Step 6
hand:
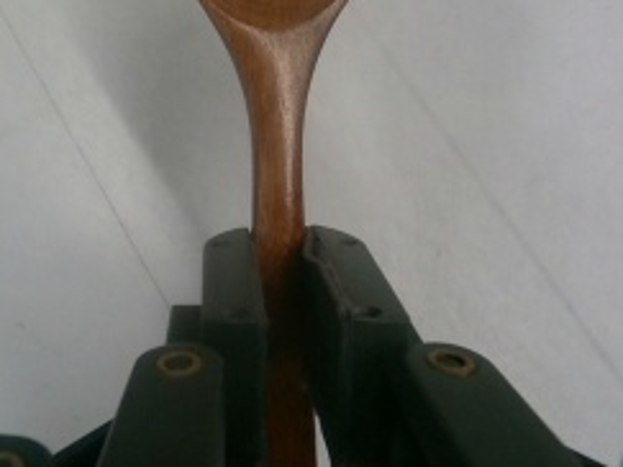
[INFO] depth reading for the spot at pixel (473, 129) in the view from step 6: 17.2 cm
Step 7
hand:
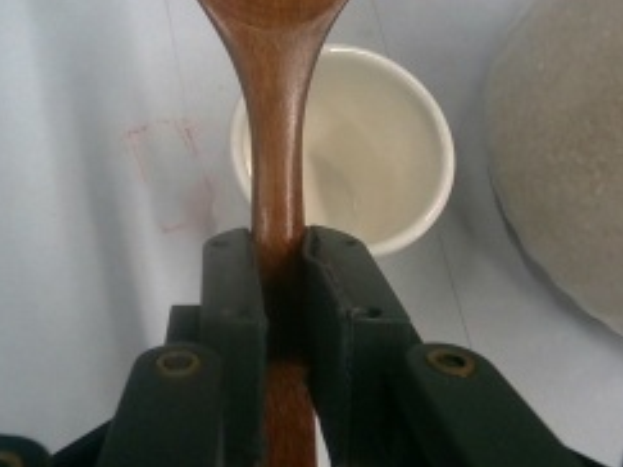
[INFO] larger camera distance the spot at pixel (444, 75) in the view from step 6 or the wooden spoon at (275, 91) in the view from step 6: the spot at pixel (444, 75) in the view from step 6
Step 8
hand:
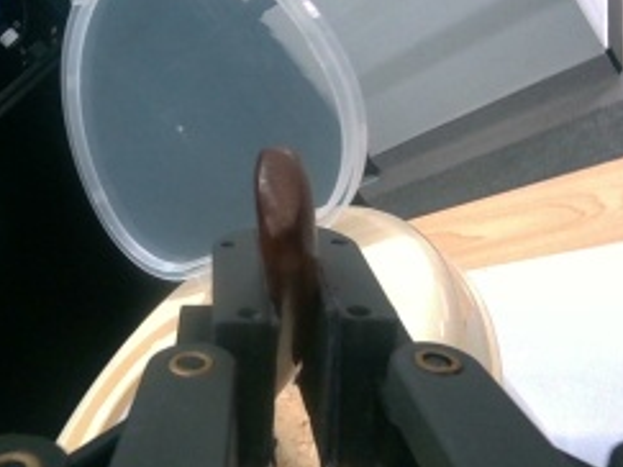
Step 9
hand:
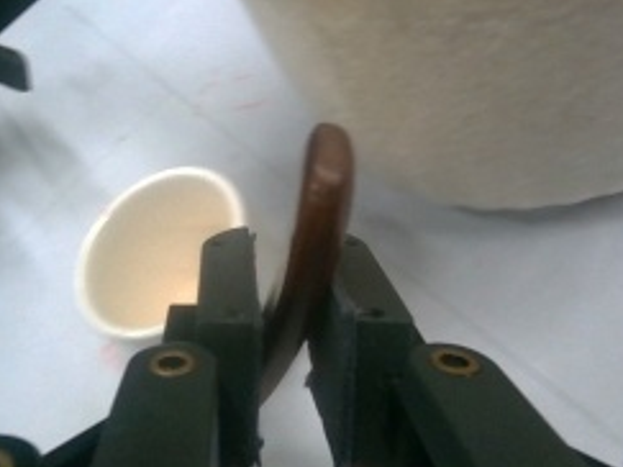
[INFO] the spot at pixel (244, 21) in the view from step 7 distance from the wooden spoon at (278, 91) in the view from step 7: 1.2 cm
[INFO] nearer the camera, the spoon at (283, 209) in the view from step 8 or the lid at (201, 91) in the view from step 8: the spoon
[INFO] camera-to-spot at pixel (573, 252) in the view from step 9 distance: 20.2 cm
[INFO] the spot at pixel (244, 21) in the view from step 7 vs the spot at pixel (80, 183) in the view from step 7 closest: the spot at pixel (244, 21) in the view from step 7
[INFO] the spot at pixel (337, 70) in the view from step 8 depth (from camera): 17.0 cm
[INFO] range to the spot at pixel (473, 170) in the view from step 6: 17.0 cm
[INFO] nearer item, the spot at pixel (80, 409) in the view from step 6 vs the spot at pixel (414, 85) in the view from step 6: the spot at pixel (80, 409) in the view from step 6
